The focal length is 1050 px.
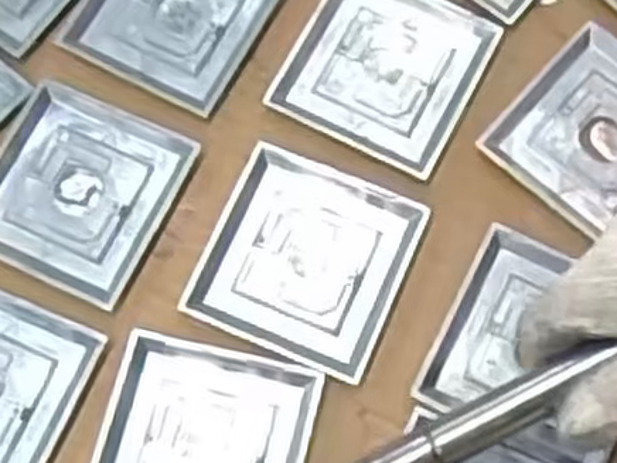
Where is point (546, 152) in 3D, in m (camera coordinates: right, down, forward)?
(0.115, -0.038, 0.496)

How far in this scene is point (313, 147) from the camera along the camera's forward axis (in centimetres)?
50.5

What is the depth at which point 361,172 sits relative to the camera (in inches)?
19.65

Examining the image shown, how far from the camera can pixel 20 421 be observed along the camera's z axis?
1.591ft

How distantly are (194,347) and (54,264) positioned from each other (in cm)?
8.0

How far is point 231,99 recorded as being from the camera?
519 millimetres

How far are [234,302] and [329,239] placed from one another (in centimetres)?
5.2

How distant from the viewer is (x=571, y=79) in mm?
503

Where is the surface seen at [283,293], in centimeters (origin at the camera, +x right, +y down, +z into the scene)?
(-1.1, 2.9, 48.9)

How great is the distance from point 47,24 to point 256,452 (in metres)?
0.243

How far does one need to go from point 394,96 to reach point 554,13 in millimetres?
93

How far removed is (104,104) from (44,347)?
0.400ft

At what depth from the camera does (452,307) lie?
48.4 cm

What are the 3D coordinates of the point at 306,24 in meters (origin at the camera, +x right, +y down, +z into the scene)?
(-0.001, -0.104, 0.523)

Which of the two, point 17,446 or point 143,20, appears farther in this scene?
point 143,20

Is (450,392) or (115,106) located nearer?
(450,392)

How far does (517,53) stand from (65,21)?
231mm

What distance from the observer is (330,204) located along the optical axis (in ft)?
1.630

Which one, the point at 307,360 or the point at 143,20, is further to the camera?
the point at 143,20

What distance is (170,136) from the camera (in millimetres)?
513

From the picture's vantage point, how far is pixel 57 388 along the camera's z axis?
48.6 centimetres
